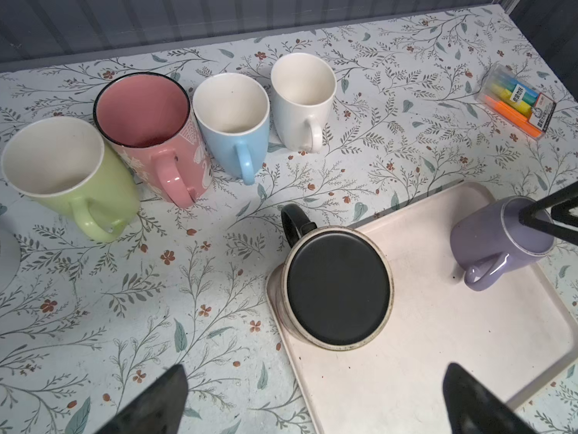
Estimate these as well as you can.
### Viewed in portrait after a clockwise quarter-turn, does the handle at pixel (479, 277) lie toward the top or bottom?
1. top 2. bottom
2

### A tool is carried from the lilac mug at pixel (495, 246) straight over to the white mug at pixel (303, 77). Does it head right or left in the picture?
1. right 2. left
2

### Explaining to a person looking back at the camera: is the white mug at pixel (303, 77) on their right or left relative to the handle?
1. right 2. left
1

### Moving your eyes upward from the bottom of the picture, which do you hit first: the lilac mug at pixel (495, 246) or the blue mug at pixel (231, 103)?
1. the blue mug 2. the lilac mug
2

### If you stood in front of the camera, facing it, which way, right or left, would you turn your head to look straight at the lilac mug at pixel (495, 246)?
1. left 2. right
1

